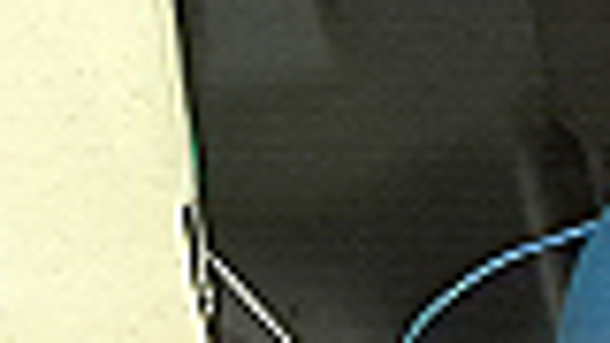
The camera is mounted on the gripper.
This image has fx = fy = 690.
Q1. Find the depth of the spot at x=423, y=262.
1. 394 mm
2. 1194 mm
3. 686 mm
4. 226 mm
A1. 1

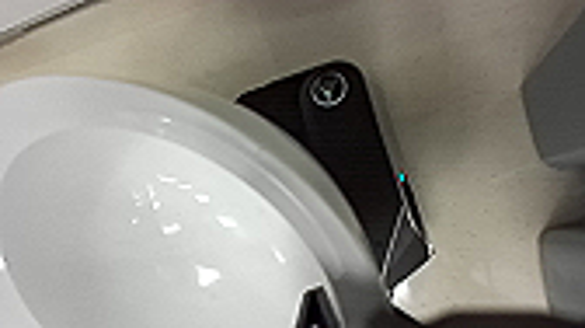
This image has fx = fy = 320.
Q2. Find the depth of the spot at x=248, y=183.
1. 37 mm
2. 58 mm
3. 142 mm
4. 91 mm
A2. 3

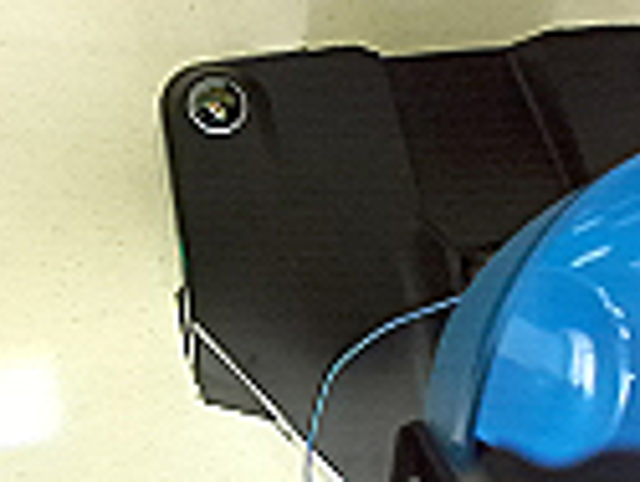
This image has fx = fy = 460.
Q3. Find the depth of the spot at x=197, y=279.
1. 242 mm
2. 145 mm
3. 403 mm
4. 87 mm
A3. 3

